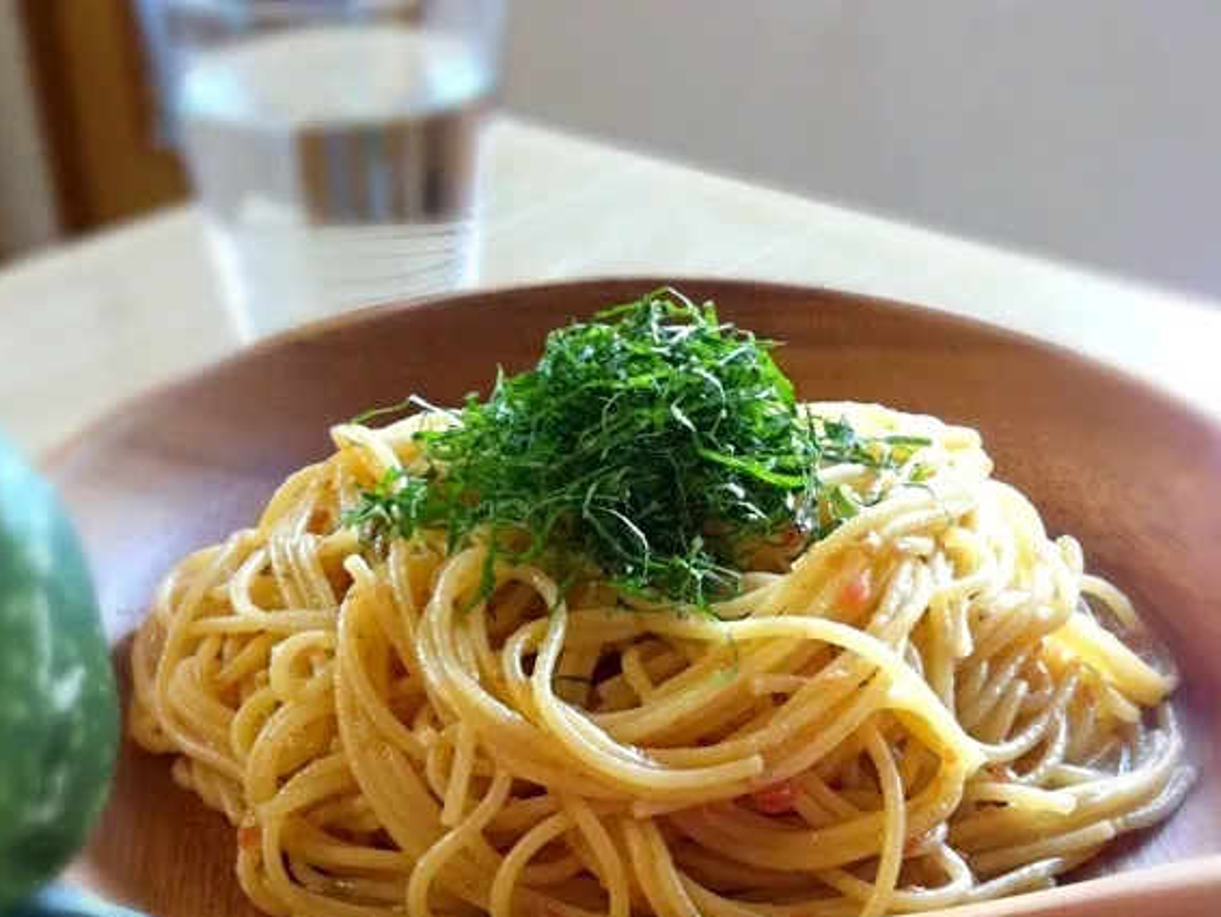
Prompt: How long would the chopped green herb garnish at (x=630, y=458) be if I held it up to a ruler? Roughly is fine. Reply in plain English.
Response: Tip to tip, the chopped green herb garnish at (x=630, y=458) measures about 10 cm.

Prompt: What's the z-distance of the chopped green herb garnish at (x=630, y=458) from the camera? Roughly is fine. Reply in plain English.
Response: The camera depth at the chopped green herb garnish at (x=630, y=458) is 37 cm.

